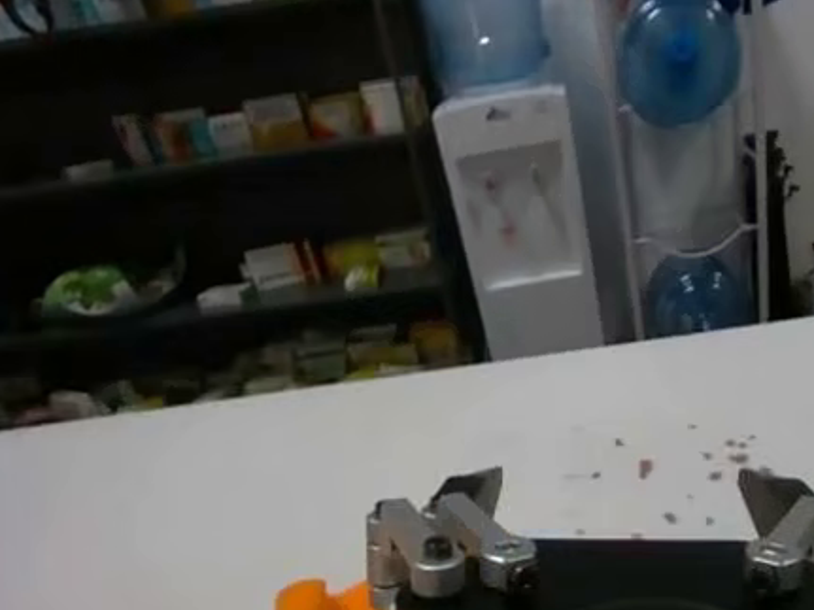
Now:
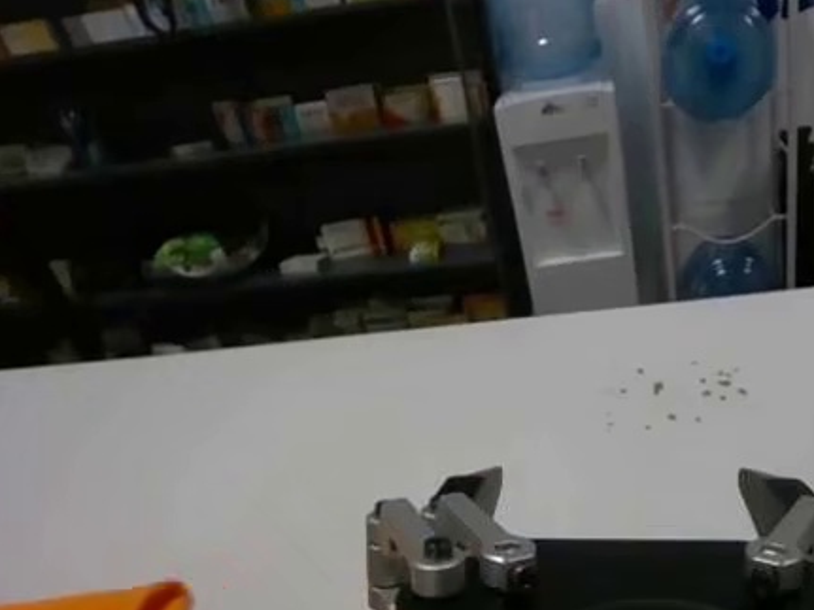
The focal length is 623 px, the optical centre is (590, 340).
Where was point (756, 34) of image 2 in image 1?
[718, 30]
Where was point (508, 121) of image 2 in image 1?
[450, 130]
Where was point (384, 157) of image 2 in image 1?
[313, 174]
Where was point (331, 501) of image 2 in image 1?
out of view
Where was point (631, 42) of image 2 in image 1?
[582, 43]
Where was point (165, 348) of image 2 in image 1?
[67, 397]
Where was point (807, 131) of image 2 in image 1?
[774, 135]
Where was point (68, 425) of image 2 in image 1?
out of view
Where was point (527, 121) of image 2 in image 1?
[471, 129]
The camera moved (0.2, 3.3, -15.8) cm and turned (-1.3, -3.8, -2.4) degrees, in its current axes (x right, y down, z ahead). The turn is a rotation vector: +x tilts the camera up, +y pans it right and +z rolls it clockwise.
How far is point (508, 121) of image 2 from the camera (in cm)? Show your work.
In image 1: (450, 130)
Lens distortion: small
With the camera's turn undone = (450, 130) rotated by (1.3, 3.8, 2.4) degrees = (501, 112)
Shift in y = 112 − 121 = -9 px, too small to triangulate
Depth ≈ 151.3 cm
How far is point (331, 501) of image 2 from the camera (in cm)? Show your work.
In image 1: out of view, so can't triangulate
Depth ≈ 46.2 cm
